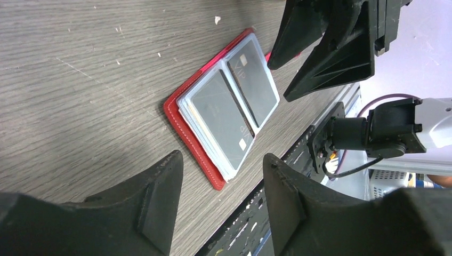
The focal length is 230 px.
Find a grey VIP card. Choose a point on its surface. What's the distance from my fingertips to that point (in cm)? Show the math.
Where the fingertips would meet: at (222, 157), depth ≈ 14.9 cm
Grey VIP card: at (245, 66), depth ≈ 24.6 cm
Ahead = object depth - fingertip depth = 24.6 - 14.9 = 9.7 cm
Right of the fingertips ≈ 2.3 cm
Down from the fingertips ≈ -8.5 cm
Straight-line distance = √(ahead² + right² + down²) = √(9.7² + 2.3² + (-8.5)²) = 13.1 cm
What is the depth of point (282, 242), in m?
0.10
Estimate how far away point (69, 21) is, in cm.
13.5
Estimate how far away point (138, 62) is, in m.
0.17
